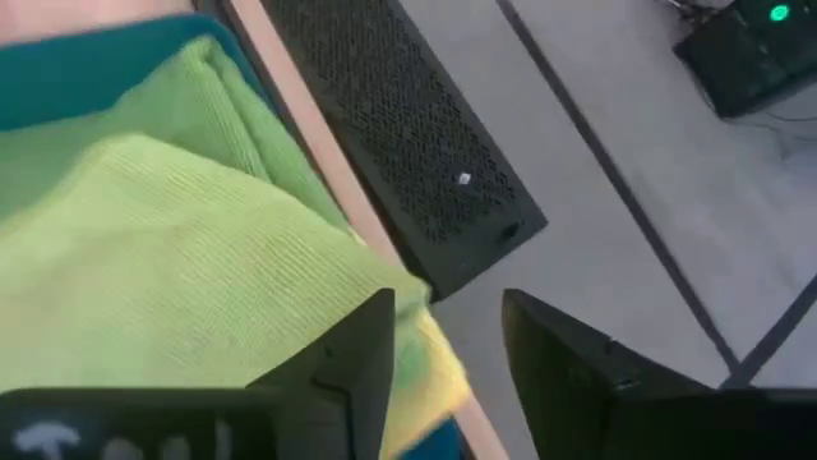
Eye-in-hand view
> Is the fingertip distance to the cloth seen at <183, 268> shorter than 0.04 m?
no
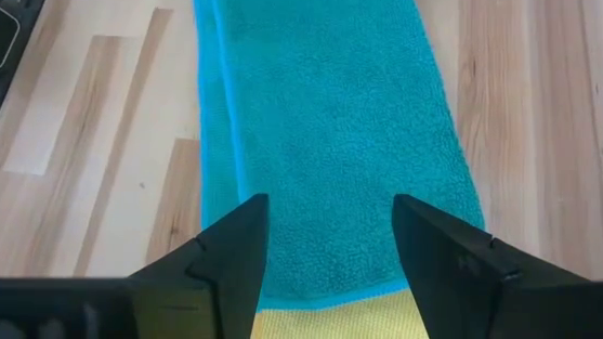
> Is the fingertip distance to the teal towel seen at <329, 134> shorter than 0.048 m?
no
